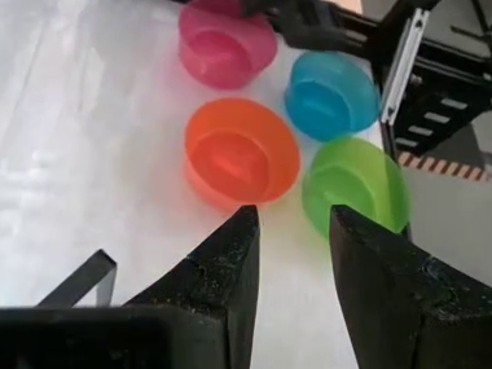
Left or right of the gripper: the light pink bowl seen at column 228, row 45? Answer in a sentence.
For alignment with the light pink bowl seen at column 228, row 45, the direction of travel is left.
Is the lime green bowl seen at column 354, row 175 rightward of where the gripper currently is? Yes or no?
Yes
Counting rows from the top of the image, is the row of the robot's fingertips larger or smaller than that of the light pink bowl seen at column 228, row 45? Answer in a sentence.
The row number is larger for the robot's fingertips.
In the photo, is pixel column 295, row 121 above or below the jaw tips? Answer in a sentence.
In the photo, pixel column 295, row 121 is above the jaw tips.
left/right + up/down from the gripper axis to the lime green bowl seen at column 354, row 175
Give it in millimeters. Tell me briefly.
Move 105 mm right and 142 mm down.
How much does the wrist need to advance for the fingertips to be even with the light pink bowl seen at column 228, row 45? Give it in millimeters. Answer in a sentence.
Looking down the gripper's axis, the fingertips are behind the light pink bowl seen at column 228, row 45 by 440 mm.
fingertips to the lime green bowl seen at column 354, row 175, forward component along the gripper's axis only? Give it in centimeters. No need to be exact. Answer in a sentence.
The remaining forward travel before the fingers are even with the lime green bowl seen at column 354, row 175 is 37 cm.
